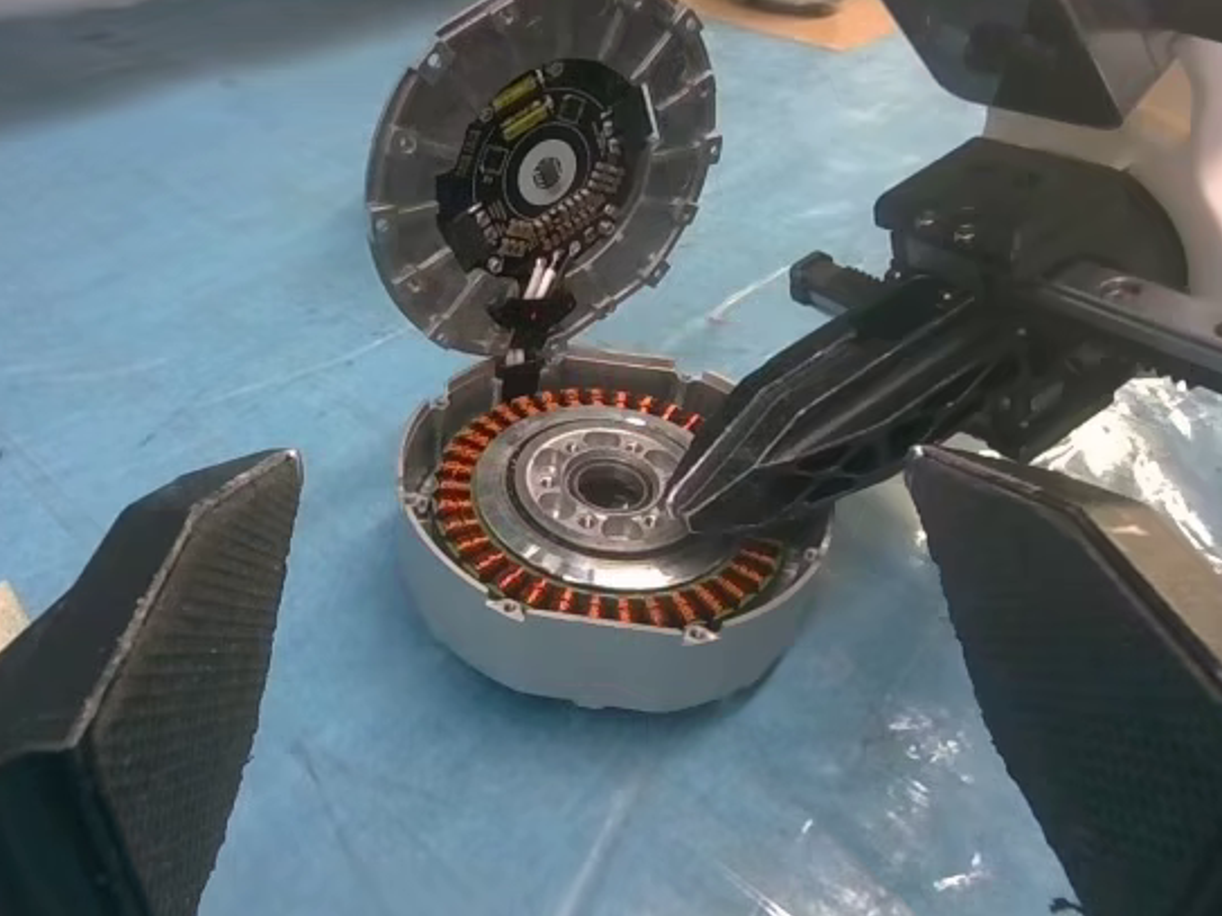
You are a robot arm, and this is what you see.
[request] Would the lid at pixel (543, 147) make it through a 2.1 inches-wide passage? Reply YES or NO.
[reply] NO
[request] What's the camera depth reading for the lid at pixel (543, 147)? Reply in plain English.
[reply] It's roughly 7.4 inches from the lens.
